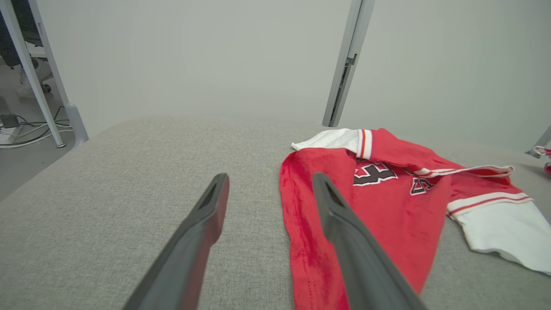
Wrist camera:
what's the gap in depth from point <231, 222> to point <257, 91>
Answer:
About 56.0 centimeters
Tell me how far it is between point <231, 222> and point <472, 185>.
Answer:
About 34.2 centimeters
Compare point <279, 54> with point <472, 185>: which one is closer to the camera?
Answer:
Point <472, 185>
